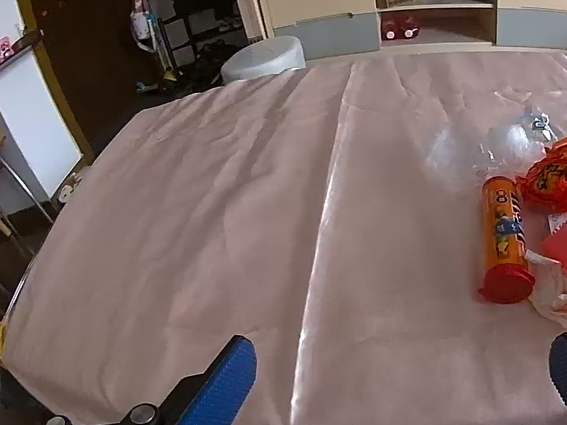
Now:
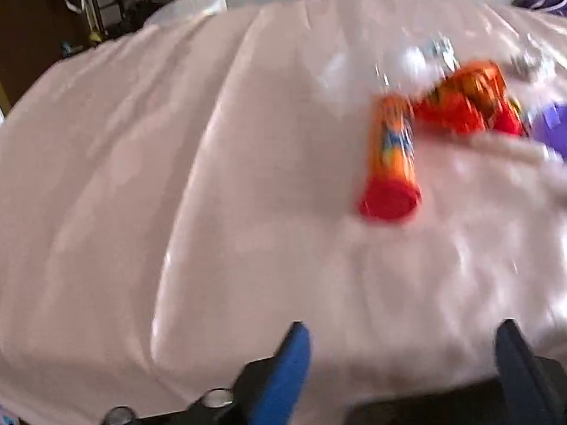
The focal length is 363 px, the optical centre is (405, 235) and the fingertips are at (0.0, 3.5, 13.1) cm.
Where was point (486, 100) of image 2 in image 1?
out of view
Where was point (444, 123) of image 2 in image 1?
[552, 206]
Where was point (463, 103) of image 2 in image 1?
out of view
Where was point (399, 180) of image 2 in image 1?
[516, 267]
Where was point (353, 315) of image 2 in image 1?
[480, 391]
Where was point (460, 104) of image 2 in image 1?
[566, 188]
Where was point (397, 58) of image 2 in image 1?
[501, 135]
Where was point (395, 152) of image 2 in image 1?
[510, 239]
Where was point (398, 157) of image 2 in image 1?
[513, 244]
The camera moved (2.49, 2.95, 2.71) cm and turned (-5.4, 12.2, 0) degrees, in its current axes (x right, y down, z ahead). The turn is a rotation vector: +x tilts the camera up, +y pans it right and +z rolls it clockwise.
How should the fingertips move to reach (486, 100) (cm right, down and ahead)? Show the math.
In image 1: out of view, so can't triangulate
Depth by eye ≈ 21.8 cm
Right of the camera ≈ 5.2 cm
Down from the camera ≈ -8.7 cm
From the fingertips = (right, down, depth) − fingertips = (5.2, -8.7, 21.8) − (0.0, 3.5, 13.1) = (5.2, -12.2, 8.7) cm
Would the fingertips close on that exact spot? no
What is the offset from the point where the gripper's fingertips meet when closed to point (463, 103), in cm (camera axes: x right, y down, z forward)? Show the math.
In image 1: out of view, so can't triangulate
Depth by eye ≈ 21.4 cm
Right of the camera ≈ 3.6 cm
Down from the camera ≈ -8.3 cm
From the fingertips = (right, down, depth) − fingertips = (3.6, -8.3, 21.4) − (0.0, 3.5, 13.1) = (3.6, -11.8, 8.3) cm
Would the fingertips close on that exact spot? no
